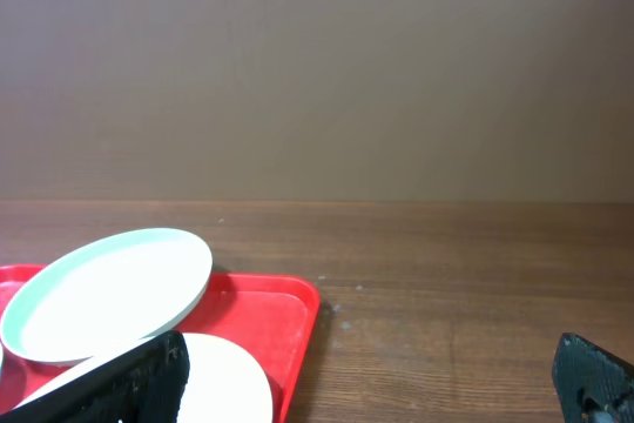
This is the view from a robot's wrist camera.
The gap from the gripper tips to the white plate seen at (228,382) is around 0.249 m.
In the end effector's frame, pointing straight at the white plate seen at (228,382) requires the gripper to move down.
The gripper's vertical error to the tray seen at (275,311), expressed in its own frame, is 0.183 m down.
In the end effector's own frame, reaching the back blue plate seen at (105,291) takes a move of 0.286 m left, 0.176 m down and 0.257 m forward.
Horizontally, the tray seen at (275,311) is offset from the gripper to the left.
